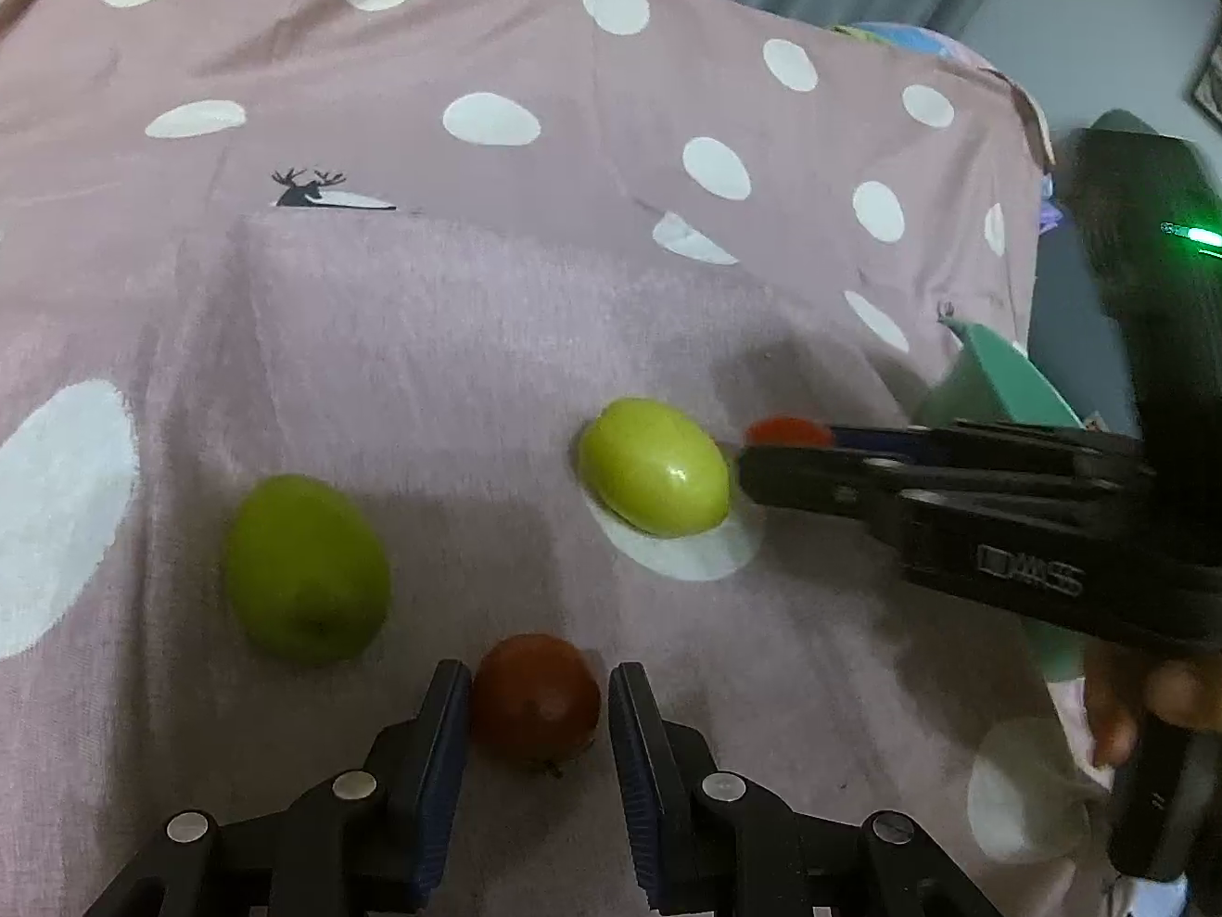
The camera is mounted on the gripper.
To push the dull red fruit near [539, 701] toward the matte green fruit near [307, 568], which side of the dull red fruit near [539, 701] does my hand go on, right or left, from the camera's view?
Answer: right
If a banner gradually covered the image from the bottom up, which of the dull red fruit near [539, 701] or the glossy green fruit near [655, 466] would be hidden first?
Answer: the dull red fruit
